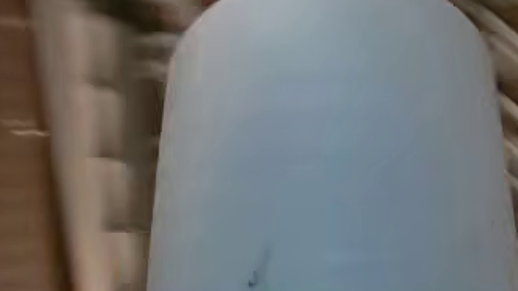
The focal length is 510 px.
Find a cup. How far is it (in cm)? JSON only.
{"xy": [328, 164], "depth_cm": 7.5}
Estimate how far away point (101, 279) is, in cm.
25.1
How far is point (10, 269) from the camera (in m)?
0.347
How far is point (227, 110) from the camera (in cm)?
8.2
